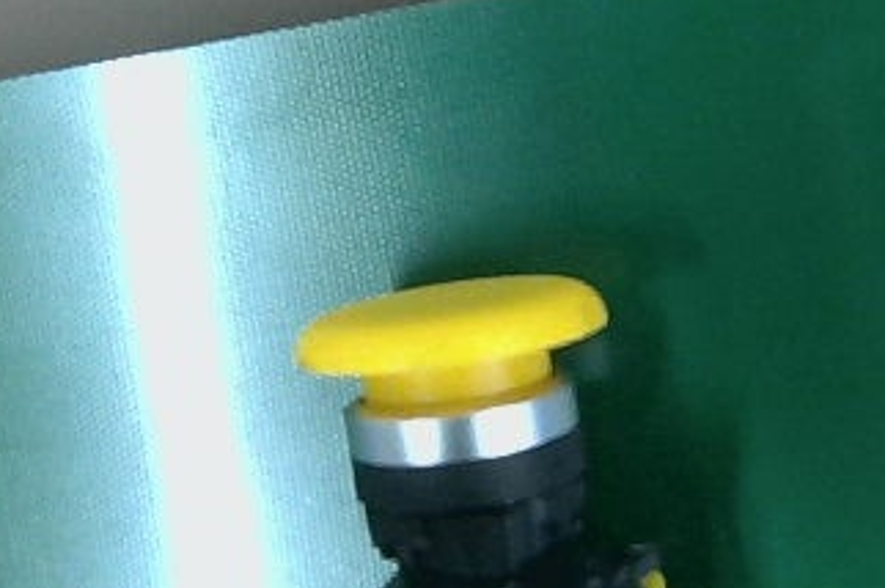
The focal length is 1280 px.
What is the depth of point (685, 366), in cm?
17.7
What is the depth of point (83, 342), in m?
0.193
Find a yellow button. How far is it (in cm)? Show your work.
Pixel: (465, 344)
Endpoints: (301, 365), (601, 327)
Apparent span = √((601 - 301)² + (365 - 327)²) = 302 px
True span ≈ 3.8 cm
Distance = focal length · true span / apparent span = 1280 · 3.8 / 302 = 16.1 cm
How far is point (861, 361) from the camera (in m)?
0.173
